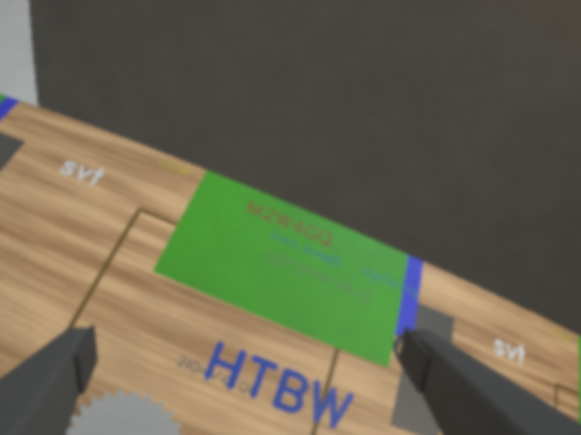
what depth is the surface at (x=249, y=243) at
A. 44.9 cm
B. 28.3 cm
B.
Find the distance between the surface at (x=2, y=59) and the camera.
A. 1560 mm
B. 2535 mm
A.
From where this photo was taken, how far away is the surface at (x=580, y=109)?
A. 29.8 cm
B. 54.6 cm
B.
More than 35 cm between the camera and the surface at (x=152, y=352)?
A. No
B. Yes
A.
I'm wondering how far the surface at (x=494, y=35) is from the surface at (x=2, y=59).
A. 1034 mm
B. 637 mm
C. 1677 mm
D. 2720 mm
C.
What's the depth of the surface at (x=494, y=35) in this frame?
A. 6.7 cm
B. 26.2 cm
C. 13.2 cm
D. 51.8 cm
D.
